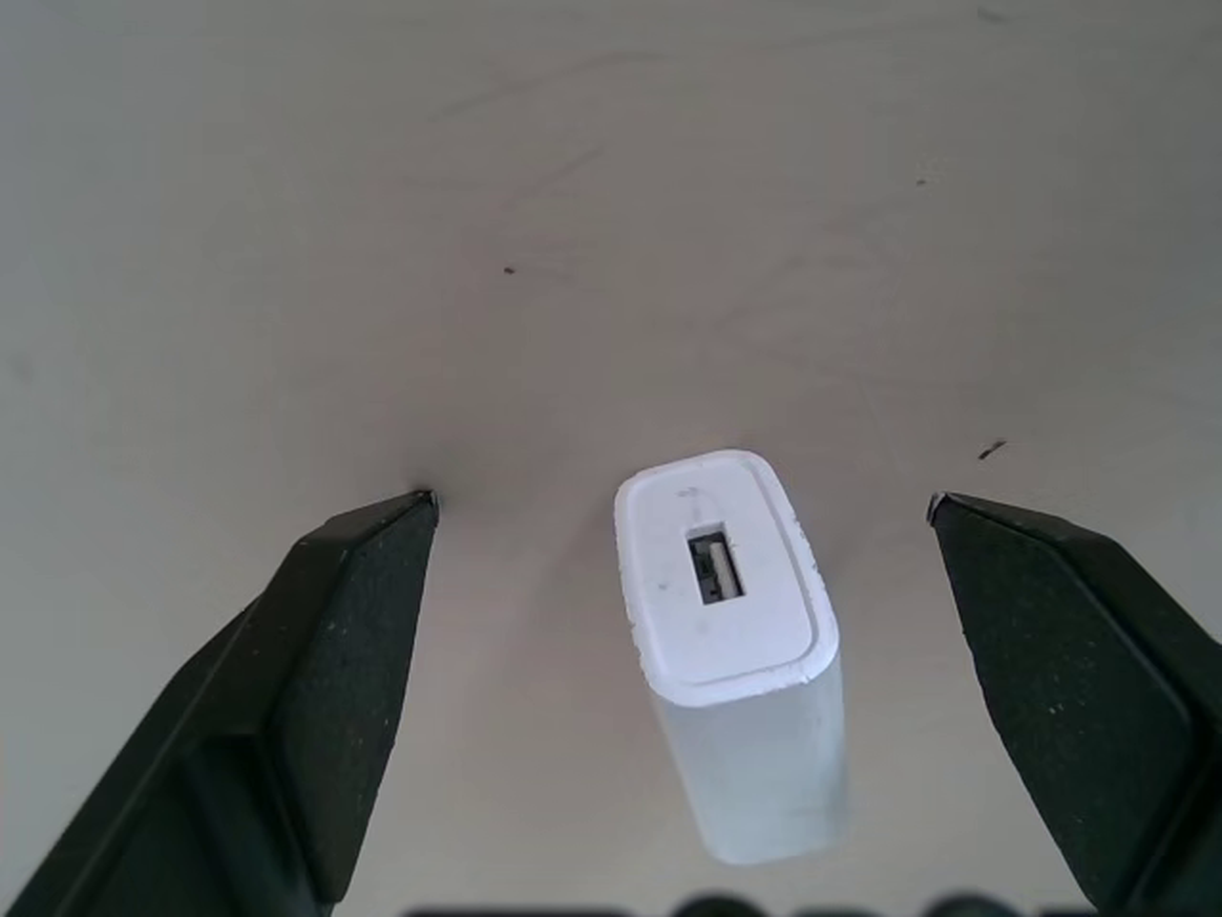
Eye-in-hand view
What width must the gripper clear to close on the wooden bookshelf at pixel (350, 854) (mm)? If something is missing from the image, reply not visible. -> not visible
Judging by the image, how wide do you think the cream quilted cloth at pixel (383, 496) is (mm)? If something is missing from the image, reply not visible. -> not visible
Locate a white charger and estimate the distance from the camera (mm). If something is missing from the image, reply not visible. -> (734, 642), 86 millimeters
